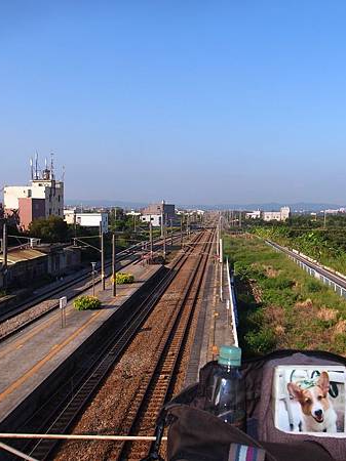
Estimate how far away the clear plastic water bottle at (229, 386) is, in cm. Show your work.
Opposite edges: (227, 345), (227, 423)
Physical size ≈ 32.6 cm
Size in the image = 423 - 345 = 78 px
Focal length ≈ 540 px
Depth = focal length × physical size / size in the image = 540 × 32.6 / 78 = 225.7 cm
